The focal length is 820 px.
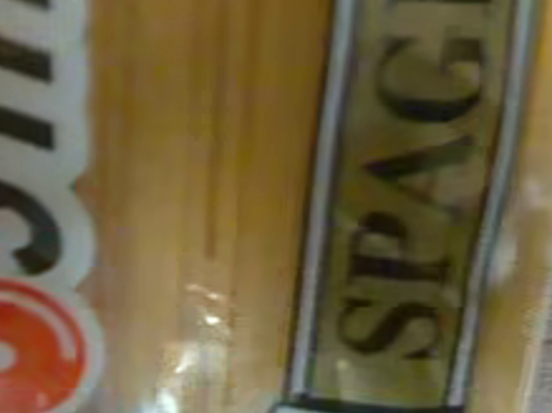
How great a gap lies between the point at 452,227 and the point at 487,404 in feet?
0.063

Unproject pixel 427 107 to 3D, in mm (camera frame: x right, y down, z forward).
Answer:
(13, -8, 69)

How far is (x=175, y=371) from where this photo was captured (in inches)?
3.10

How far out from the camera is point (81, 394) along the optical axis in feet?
0.263

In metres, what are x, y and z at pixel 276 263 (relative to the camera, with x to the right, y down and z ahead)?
(0.000, 0.005, 0.074)

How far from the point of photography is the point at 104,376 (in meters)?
0.079

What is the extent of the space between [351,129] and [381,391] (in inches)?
1.01

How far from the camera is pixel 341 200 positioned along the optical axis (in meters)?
0.072

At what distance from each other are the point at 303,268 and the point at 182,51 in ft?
0.072

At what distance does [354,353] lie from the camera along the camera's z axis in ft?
0.251

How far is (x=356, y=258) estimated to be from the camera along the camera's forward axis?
74 millimetres

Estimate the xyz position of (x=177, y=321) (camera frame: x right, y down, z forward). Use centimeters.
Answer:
(-0.9, 1.1, 7.7)

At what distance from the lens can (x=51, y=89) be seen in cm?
6.8

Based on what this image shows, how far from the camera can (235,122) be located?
2.72 inches

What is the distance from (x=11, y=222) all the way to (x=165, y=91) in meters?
0.019

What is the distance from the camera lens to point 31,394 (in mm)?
80

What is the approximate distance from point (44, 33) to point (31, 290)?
2.4cm
